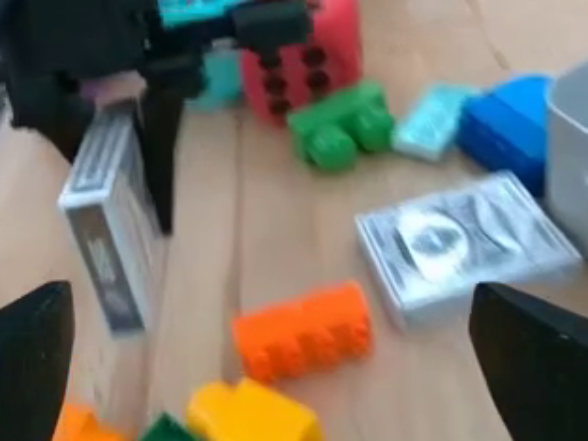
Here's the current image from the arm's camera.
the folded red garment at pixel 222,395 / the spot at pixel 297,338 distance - Not in this picture.
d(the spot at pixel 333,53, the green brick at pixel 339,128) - 4.8 centimetres.
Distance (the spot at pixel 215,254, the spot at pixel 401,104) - 17.5 centimetres.
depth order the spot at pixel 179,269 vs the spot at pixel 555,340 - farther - The spot at pixel 179,269.
